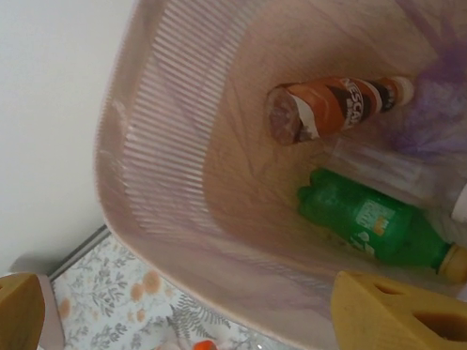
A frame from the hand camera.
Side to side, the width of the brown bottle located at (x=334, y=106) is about 0.049 metres.
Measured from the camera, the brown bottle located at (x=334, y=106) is 0.335 metres away.
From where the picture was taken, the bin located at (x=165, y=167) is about 0.287 metres away.
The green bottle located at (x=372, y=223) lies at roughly 0.352 metres from the camera.
